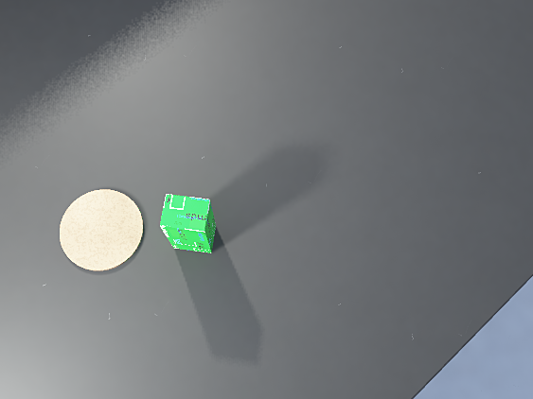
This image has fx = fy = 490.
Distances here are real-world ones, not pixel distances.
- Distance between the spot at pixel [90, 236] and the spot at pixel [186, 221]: 14.4 centimetres
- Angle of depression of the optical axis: 72 degrees
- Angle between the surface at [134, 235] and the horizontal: 1 degree
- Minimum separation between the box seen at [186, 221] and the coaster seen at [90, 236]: 3.6 centimetres
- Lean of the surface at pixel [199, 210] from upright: 90 degrees
